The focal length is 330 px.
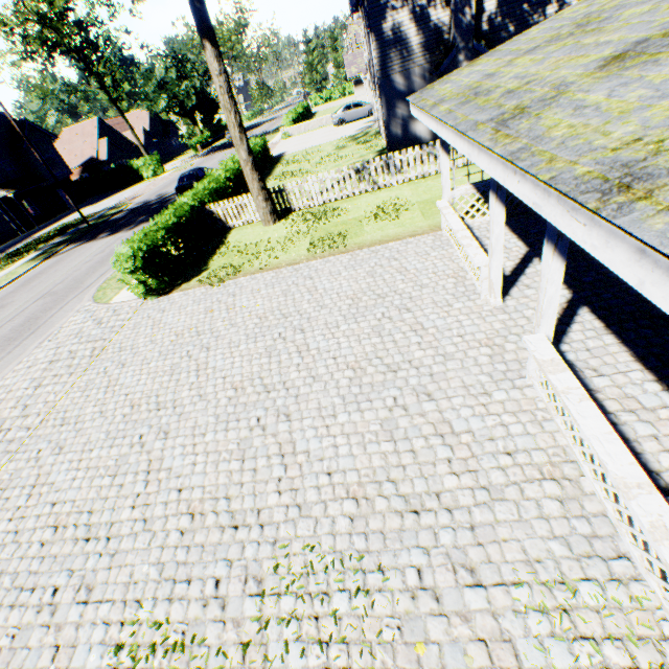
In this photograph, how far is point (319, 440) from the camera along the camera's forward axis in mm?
5445

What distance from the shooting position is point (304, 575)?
4.02 metres

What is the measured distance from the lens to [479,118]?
441cm

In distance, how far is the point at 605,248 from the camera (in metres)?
2.11

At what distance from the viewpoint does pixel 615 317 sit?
19.0 feet

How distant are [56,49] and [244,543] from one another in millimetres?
47490

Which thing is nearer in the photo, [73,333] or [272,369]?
[272,369]

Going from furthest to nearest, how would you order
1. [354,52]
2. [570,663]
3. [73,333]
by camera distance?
[354,52]
[73,333]
[570,663]

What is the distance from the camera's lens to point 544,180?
99.4 inches

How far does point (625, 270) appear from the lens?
1.97 meters

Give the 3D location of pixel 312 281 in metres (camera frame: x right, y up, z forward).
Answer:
(-0.65, 1.53, 9.73)

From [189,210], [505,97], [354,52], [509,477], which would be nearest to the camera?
[509,477]

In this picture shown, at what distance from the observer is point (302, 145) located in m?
30.1

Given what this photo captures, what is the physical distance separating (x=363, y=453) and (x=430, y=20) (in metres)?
20.3

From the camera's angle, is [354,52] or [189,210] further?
[354,52]

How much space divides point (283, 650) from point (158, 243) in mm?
12086

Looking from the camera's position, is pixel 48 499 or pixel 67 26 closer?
pixel 48 499

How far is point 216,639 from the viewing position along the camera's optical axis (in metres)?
3.76

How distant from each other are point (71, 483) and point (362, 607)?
5710 millimetres

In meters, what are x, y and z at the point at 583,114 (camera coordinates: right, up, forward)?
(2.27, 2.01, 3.05)

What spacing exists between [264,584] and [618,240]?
485cm

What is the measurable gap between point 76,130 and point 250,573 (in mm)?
62205

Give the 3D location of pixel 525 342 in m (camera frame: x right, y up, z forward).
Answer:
(2.67, -0.11, 4.68)
